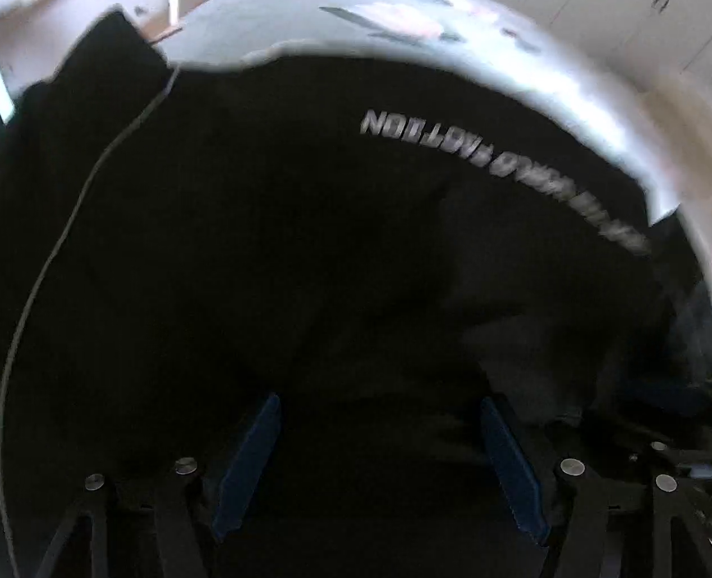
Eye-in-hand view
Question: Work out how far pixel (x=569, y=65) is from the camera's viewpoint.
Answer: 61.0 cm

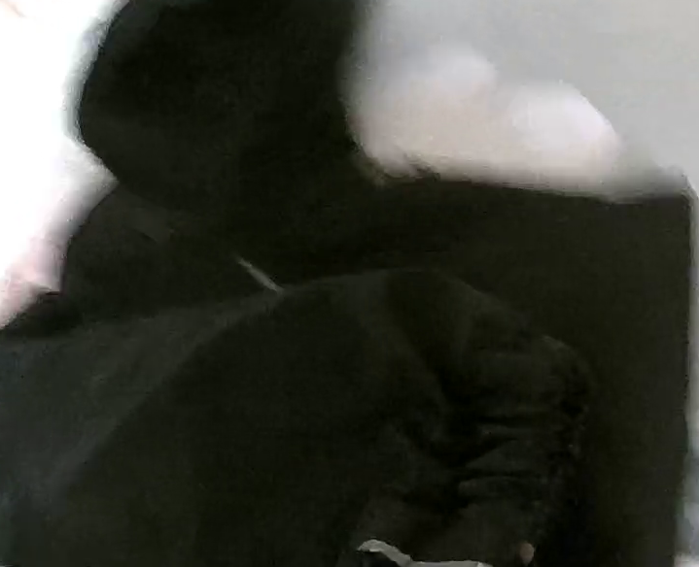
Question: Work out how far pixel (x=48, y=561) is from the camera's viewpoint.
Answer: 21.6 cm

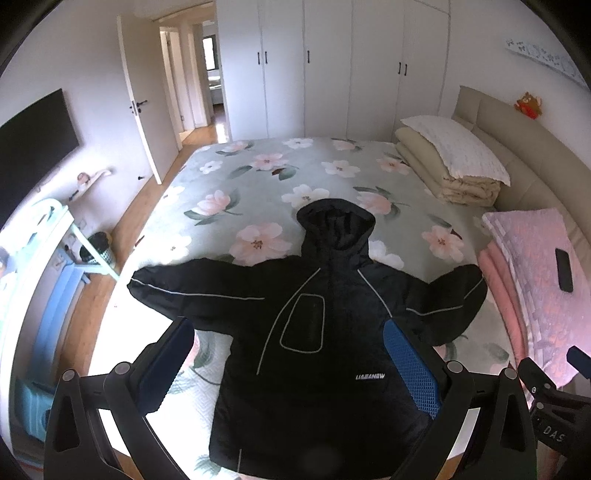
Question: Work out how far pixel (x=285, y=171) is from the camera's viewpoint.
Answer: 111.4 cm

